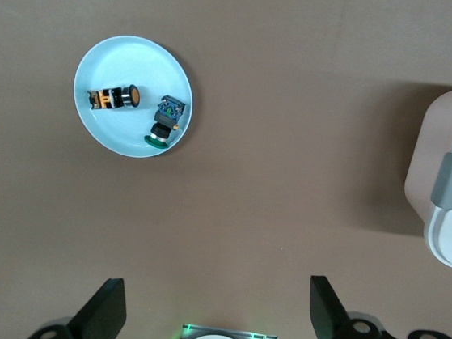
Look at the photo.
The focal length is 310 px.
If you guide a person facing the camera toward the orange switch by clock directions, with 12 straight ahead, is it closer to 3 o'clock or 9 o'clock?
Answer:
3 o'clock
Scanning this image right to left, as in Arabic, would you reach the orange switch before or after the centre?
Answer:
after
